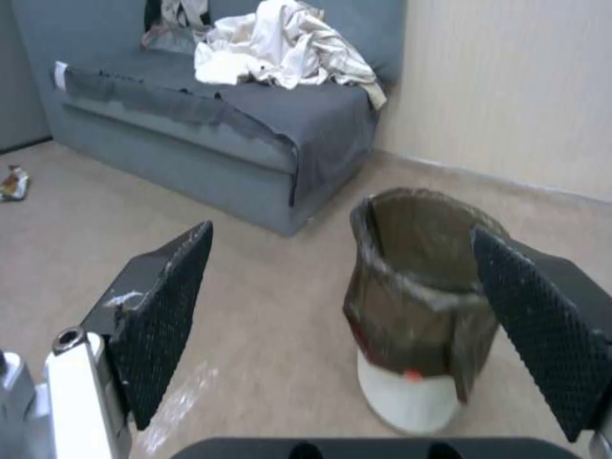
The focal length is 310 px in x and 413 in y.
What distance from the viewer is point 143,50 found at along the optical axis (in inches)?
59.14

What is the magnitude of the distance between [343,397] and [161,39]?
1.56 metres

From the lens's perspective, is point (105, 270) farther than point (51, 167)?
No

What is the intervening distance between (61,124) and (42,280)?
86.7cm

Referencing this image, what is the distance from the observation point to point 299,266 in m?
0.85

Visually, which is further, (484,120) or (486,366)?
(484,120)

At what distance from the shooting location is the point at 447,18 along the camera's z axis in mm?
1201

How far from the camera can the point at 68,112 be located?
51.49 inches

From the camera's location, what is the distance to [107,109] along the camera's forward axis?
1.14 meters

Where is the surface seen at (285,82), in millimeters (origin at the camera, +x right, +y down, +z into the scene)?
(-66, -390, 1067)

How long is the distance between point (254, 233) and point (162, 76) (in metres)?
0.56

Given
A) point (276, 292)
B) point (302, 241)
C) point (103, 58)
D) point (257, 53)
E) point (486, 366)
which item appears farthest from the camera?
point (103, 58)

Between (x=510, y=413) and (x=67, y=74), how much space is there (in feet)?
5.23

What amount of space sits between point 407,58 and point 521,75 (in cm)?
42.3

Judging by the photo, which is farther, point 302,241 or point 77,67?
point 77,67

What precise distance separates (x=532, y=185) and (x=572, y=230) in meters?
0.27

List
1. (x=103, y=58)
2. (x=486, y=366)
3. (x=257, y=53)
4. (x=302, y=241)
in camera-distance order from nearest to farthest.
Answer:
(x=486, y=366) → (x=302, y=241) → (x=257, y=53) → (x=103, y=58)

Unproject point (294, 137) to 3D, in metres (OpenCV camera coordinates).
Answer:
(-0.028, -0.184, 0.788)

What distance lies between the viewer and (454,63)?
1.24 m

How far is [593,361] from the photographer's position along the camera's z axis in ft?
0.24

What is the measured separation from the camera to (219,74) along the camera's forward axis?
1056 mm

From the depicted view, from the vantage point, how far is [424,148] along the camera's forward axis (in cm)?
138.8

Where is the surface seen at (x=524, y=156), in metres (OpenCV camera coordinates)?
(0.871, -0.233, 1.231)
